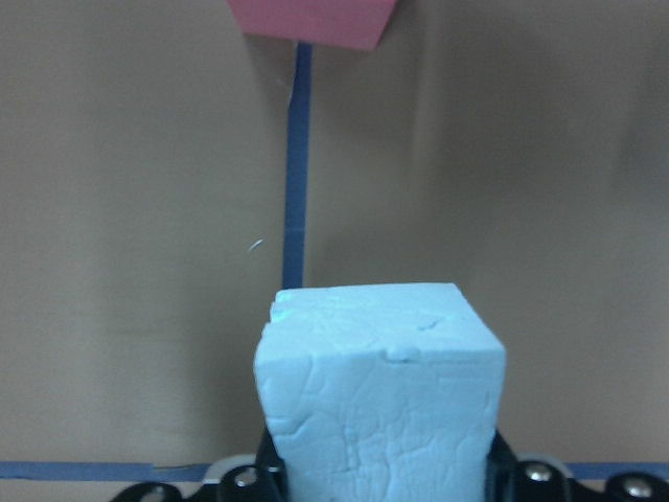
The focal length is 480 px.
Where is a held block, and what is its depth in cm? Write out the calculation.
Location: (383, 402)
Edge pixels: (258, 392), (502, 392)
Span in pixels = 502 - 258 = 244 px
Real span ≈ 5.9 cm
Depth = focal length · real span / span in pixels = 480 · 5.9 / 244 = 11.6 cm
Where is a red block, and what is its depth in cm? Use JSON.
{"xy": [315, 18], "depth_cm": 19.4}
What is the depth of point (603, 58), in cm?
22.1
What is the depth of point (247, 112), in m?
0.216
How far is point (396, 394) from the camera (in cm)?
11.7
